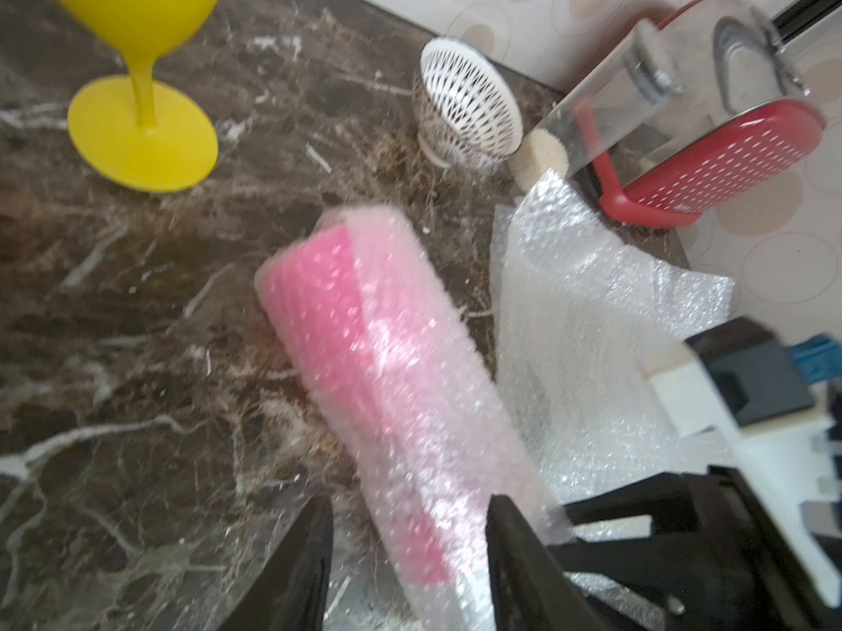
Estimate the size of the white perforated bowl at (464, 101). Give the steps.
Actual span ≈ 11.9 cm
Edge pixels: (459, 41), (474, 168)
Span in pixels = √((474 - 459)² + (168 - 41)²) = 128 px
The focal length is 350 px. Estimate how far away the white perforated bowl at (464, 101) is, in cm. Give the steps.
Depth = focal length × actual span / span in pixels = 350 × 11.9 / 128 = 32.5 cm
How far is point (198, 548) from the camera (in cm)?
17.5
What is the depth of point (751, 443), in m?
0.130
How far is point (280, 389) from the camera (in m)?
0.215
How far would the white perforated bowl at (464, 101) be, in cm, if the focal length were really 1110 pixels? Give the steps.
Depth = focal length × actual span / span in pixels = 1110 × 11.9 / 128 = 103.2 cm
